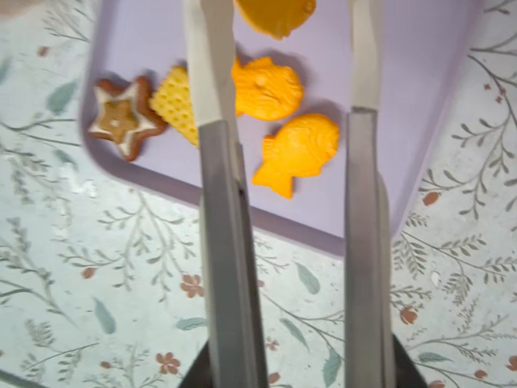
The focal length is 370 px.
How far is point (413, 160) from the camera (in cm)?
24.3
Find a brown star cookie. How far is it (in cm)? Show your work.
Position in the image: (127, 121)
Endpoints: (96, 83), (148, 137)
Span in the image = √((148 - 96)² + (137 - 83)²) = 75 px
Physical span ≈ 4.6 cm
Distance = focal length · physical span / span in the image = 370 · 4.6 / 75 = 22.7 cm
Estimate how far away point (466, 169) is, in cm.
24.2
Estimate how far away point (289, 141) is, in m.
0.226
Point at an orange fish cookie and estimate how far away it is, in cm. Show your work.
Position in the image: (302, 148)
Endpoints: (268, 186), (324, 115)
Span in the image = √((324 - 268)² + (186 - 115)²) = 90 px
Physical span ≈ 5.6 cm
Distance = focal length · physical span / span in the image = 370 · 5.6 / 90 = 23.0 cm
